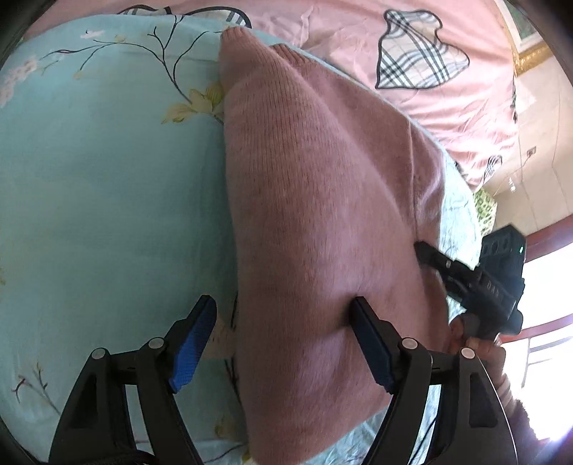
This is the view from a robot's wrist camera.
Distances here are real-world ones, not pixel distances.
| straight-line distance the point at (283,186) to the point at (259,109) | 5.0 centimeters |
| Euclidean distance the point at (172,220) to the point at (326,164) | 9.3 centimeters |
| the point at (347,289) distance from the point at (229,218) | 8.0 centimeters |
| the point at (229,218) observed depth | 13.0 centimeters |
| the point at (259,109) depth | 10.7 centimeters |
